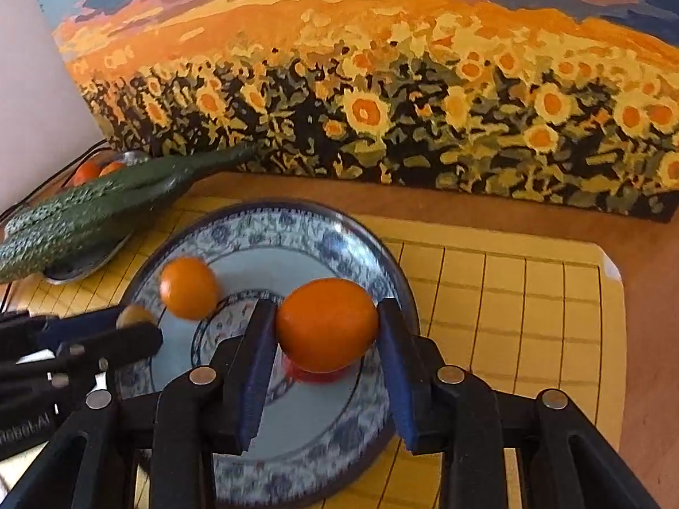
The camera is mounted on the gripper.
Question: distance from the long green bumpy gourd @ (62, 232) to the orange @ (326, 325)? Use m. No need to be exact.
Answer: 0.22 m

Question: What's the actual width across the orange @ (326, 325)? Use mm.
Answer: 32 mm

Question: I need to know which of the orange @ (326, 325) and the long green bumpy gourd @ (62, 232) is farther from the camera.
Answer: the long green bumpy gourd

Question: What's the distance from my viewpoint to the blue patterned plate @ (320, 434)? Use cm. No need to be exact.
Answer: 14 cm

